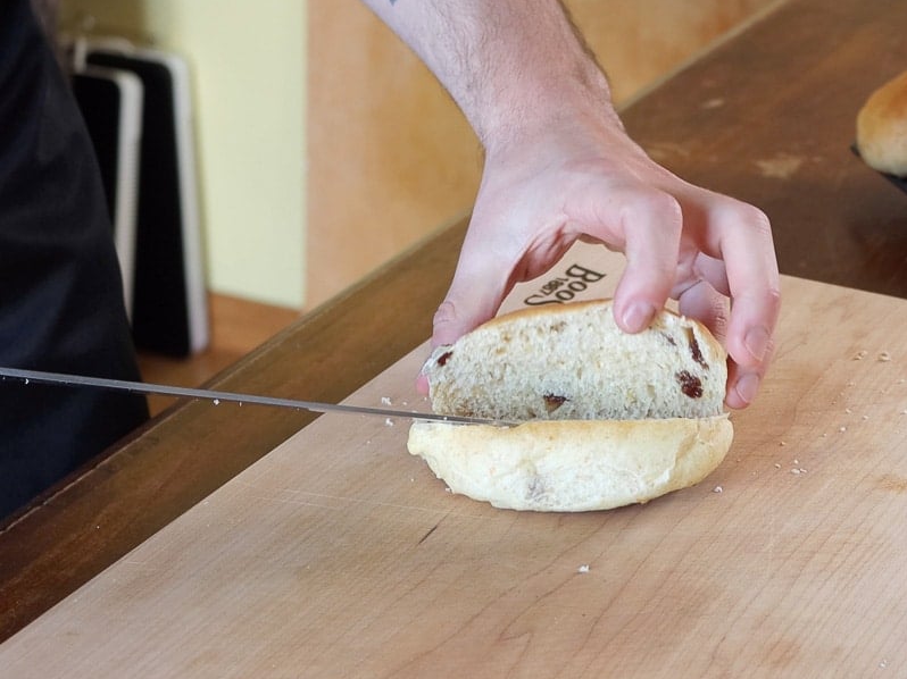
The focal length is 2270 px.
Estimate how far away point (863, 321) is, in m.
0.992
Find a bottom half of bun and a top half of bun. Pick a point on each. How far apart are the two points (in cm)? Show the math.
Bottom half of bun: at (572, 459), depth: about 85.2 cm
Top half of bun: at (579, 369), depth: about 90.3 cm
Gap in the image plane: about 3.3 cm
Depth gap = 90.3 - 85.2 = 5.1 cm
Total distance = sqrt(gap in the image plane^2 + depth gap^2) = sqrt(3.3^2 + 5.1^2) = 6.1 cm
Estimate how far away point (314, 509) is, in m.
0.866
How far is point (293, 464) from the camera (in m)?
0.891
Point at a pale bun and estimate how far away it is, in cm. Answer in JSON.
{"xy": [577, 410], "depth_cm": 90.5}
